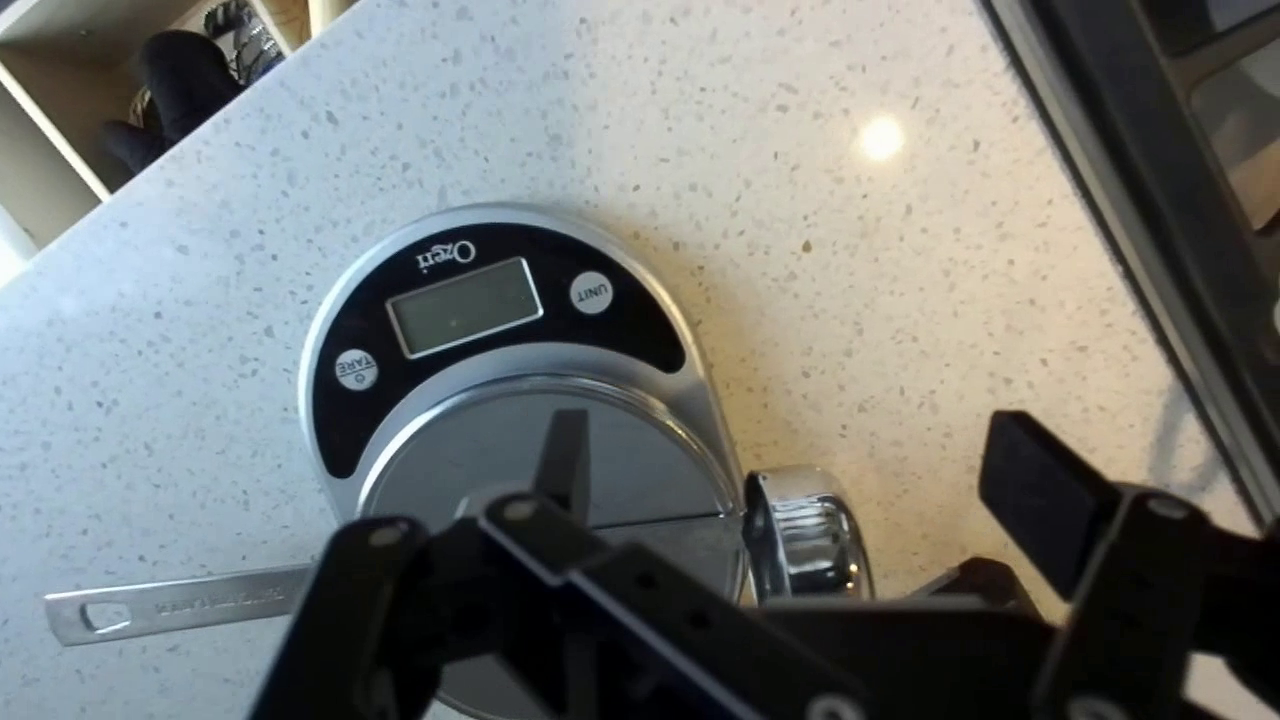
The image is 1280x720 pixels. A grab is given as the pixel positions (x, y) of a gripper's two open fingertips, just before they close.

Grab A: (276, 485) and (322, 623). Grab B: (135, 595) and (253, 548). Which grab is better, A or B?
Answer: A

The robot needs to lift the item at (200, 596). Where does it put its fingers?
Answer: [[168, 496], [275, 630]]

